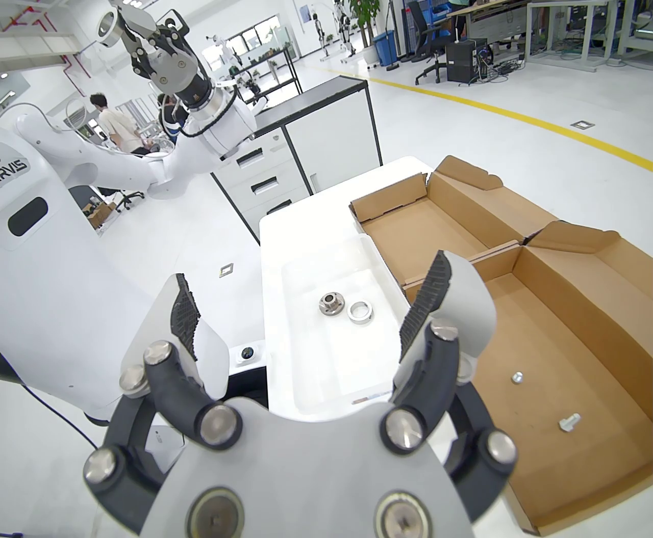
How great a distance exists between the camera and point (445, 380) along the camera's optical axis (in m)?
0.07

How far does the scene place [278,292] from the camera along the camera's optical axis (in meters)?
0.61

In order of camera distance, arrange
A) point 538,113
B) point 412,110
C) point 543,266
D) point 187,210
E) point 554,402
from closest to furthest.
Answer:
point 554,402 → point 543,266 → point 538,113 → point 412,110 → point 187,210

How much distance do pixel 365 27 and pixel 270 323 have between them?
6.85 m

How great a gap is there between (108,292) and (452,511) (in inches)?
19.50

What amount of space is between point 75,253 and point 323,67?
20.850 ft

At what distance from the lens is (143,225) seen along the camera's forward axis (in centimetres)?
358.7

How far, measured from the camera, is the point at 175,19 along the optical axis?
383 millimetres

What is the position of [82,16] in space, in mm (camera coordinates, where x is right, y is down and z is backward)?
(-4622, -4968, -4347)

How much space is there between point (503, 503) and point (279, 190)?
1158 millimetres

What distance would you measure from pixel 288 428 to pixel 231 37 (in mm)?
6823

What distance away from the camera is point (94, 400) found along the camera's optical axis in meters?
0.38

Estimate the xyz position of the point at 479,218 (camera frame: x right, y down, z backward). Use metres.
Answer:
(0.347, -0.089, -0.496)

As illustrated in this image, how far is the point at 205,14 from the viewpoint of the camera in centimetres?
464.5

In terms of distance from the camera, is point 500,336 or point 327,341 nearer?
point 500,336

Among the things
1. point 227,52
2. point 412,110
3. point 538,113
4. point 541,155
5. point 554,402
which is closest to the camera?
point 554,402

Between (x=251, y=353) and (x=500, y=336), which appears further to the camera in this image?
(x=251, y=353)

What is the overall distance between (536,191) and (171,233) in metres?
3.44

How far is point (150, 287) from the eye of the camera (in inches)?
87.93

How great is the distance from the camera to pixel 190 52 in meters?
0.38

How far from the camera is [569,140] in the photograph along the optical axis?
1577 millimetres

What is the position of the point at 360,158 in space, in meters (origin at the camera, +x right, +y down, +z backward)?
(0.218, -0.473, -1.125)

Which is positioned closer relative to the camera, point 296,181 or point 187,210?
point 296,181
